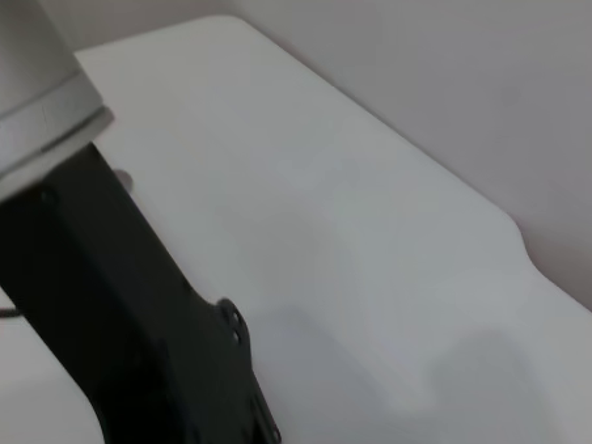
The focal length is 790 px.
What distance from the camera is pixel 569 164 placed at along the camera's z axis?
49.0 centimetres

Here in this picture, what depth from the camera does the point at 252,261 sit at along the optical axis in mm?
522

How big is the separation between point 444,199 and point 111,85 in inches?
12.04

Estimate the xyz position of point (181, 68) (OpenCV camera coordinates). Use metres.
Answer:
(-0.101, -0.136, 0.714)

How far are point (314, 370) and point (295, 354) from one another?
16 mm

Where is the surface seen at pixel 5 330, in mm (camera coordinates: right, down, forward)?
(-170, 64, 479)

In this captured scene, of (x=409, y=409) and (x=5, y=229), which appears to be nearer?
(x=5, y=229)

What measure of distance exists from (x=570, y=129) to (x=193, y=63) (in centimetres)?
36.7

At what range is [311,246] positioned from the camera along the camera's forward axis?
53.6 cm

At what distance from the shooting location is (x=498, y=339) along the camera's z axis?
467 mm

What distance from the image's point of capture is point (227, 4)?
2.531 feet

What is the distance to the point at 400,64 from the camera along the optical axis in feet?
1.942

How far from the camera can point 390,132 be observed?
2.083 feet

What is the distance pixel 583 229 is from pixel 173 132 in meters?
0.321

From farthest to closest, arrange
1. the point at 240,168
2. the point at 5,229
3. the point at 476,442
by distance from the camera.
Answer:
the point at 240,168
the point at 476,442
the point at 5,229

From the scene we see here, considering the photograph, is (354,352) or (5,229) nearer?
(5,229)

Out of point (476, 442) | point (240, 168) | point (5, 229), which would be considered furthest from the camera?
point (240, 168)

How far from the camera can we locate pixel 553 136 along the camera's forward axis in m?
0.492

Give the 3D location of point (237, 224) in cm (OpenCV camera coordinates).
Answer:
(-4.0, 0.2, 55.2)

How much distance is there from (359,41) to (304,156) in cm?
10.0

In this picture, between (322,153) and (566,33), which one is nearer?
(566,33)

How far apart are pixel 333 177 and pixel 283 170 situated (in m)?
0.038

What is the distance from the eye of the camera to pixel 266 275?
51.0 centimetres
